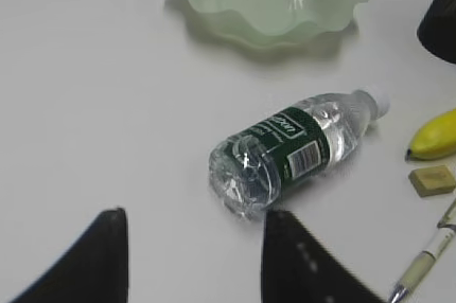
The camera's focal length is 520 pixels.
**After a horizontal flip of the image, would the yellowish eraser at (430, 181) sit on the right side of the bottle at (302, 141)? Answer in JSON.**
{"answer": "no"}

**Would taping a card over the left half of the image leave the yellowish eraser mostly uncovered? Answer in JSON.**
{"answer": "yes"}

**Turned upside down by a half turn, would the image show the bottle at (302, 141) in its left half? Answer in JSON.**
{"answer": "yes"}

